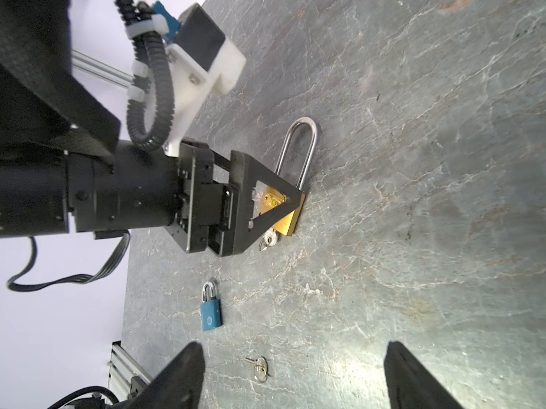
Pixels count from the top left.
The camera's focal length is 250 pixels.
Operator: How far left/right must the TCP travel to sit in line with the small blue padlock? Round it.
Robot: Left: 11 centimeters
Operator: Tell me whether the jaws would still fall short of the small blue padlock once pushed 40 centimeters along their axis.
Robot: No
